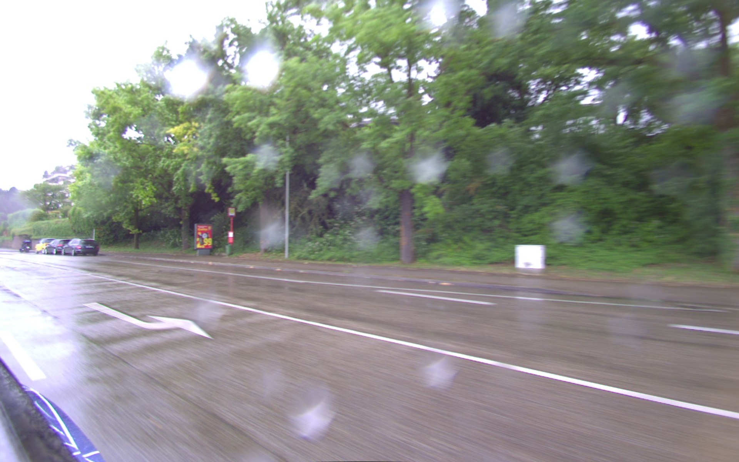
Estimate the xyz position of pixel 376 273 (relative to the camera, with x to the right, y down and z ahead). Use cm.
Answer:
(48, 167, 1513)

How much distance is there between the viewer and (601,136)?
16.7 meters

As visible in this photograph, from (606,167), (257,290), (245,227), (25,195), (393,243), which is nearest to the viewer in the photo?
(257,290)

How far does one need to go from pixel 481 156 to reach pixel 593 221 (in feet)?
17.9

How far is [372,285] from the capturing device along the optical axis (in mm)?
11353

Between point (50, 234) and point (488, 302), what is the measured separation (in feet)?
177

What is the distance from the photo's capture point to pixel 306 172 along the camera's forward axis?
2431 centimetres

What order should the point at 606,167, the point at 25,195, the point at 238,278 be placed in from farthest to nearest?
the point at 25,195 > the point at 606,167 > the point at 238,278

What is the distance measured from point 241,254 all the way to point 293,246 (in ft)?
14.9

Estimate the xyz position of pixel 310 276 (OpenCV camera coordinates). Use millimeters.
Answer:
(-2052, 1728, 14721)

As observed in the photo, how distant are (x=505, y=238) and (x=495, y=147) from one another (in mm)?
4696

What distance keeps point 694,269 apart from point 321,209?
1880 cm

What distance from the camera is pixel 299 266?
19206 mm

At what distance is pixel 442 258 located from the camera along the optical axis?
1729 cm

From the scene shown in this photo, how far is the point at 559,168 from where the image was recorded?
52.1 feet

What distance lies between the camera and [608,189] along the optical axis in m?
14.9

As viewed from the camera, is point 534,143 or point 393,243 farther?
point 393,243

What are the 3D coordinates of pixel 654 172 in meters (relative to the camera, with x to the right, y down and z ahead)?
(11.90, -2.26, 15.70)

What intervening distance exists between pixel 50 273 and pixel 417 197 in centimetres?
1549

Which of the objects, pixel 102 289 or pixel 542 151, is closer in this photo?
pixel 102 289

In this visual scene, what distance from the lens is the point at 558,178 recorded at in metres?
15.8

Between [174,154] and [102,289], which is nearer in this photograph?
[102,289]

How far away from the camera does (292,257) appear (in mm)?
22459
